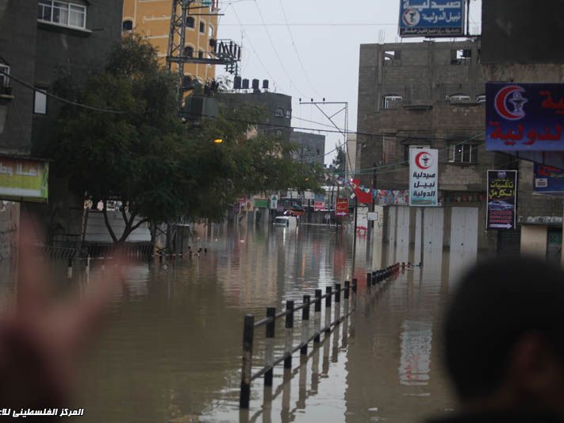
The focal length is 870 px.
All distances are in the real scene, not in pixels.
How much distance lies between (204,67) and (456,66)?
2515 cm

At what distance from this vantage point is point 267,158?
40.7m

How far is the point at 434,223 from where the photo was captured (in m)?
56.4

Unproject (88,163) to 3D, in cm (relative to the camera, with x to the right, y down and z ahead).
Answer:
(-703, -173, 3158)

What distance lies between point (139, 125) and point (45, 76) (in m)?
3.99

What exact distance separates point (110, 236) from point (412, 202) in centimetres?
1415

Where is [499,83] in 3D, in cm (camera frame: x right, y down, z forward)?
(334, -196, 1329)

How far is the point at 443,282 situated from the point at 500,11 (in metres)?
16.9

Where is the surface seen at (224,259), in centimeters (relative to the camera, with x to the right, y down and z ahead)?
(-250, 209, 3743)

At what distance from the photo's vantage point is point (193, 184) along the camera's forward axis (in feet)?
104

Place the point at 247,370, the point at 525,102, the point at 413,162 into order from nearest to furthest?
the point at 247,370 < the point at 525,102 < the point at 413,162

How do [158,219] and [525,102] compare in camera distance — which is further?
[158,219]

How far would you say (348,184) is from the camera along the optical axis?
57.5 meters

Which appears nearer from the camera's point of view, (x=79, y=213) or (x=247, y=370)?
(x=247, y=370)

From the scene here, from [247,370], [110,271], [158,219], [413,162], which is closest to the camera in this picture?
[110,271]

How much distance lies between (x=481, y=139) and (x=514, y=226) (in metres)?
12.9

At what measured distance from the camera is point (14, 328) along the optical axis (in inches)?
55.3

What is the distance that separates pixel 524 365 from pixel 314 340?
12.2m

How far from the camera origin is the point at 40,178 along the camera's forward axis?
2584cm

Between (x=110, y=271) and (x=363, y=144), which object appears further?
(x=363, y=144)

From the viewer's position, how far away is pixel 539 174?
76.8ft

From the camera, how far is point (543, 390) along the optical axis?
5.42 feet

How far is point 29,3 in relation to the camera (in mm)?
30862
